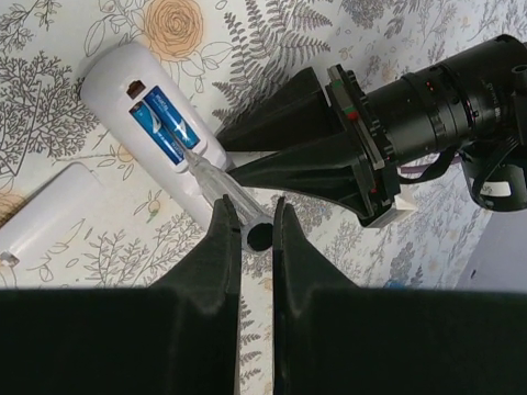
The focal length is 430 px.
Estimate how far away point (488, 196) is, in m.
0.313
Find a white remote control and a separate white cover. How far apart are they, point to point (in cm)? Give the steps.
White remote control: at (138, 102), depth ≈ 22.5 cm
Separate white cover: at (48, 215), depth ≈ 22.8 cm
Difference across the image ≈ 7.7 cm
Depth difference = 22.8 - 22.5 = 0.3 cm
Total distance = sqrt(difference across the image^2 + depth difference^2) = sqrt(7.7^2 + 0.3^2) = 7.7 cm
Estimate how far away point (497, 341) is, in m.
0.032
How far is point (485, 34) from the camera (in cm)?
52.3
